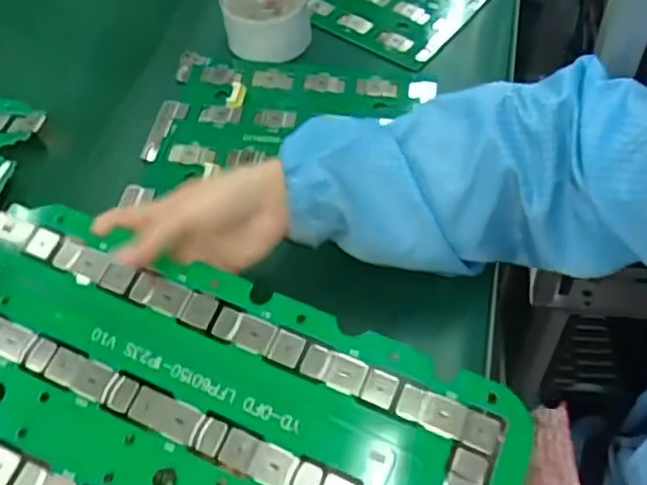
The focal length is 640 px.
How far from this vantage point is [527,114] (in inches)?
15.28

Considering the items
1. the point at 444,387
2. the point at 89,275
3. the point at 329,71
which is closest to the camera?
the point at 444,387

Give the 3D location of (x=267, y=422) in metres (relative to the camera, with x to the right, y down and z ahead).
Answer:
(-0.031, 0.104, 0.391)

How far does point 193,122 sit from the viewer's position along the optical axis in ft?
1.94

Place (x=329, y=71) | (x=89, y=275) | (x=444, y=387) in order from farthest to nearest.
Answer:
(x=329, y=71)
(x=89, y=275)
(x=444, y=387)

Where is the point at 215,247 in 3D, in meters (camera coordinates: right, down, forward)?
(-0.071, 0.002, 0.442)

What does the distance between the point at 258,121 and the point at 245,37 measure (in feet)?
0.31

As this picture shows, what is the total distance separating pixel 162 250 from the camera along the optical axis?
43.7cm

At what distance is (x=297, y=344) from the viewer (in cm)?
40.8

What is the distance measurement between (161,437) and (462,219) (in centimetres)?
22.5

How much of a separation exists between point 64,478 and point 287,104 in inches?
13.96

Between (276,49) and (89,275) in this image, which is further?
(276,49)

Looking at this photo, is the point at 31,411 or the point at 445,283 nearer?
the point at 31,411

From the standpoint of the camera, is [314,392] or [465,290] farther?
[465,290]

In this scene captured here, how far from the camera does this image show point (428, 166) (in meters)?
0.41

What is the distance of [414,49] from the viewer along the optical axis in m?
0.64

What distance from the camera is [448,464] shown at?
368 millimetres

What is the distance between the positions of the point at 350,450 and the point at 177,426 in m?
0.10

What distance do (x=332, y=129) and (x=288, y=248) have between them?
9.7 cm

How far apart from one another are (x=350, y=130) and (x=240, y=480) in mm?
218

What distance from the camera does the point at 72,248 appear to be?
45.4 centimetres

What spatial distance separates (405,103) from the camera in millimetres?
585

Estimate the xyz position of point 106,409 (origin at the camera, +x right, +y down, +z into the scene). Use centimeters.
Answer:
(-12.9, 9.9, 41.0)
